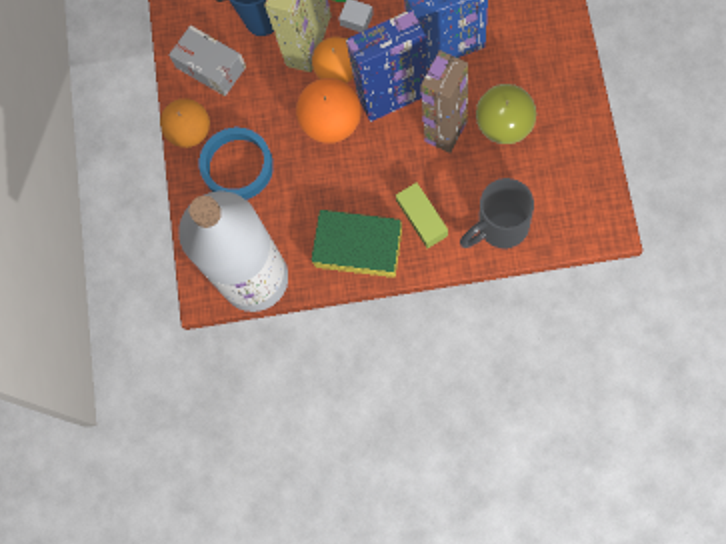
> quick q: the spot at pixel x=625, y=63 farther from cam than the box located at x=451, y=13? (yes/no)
yes
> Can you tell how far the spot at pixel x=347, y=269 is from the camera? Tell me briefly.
That's 147 cm.
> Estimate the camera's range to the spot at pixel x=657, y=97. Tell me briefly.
I'd say 219 cm.
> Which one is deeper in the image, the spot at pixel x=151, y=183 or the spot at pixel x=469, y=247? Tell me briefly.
My answer is the spot at pixel x=151, y=183.
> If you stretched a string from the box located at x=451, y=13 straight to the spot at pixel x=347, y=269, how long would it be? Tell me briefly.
Looks like 34 cm.
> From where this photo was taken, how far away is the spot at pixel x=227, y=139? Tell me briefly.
The spot at pixel x=227, y=139 sits about 153 cm away.
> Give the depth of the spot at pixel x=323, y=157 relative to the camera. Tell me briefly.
That's 152 cm.
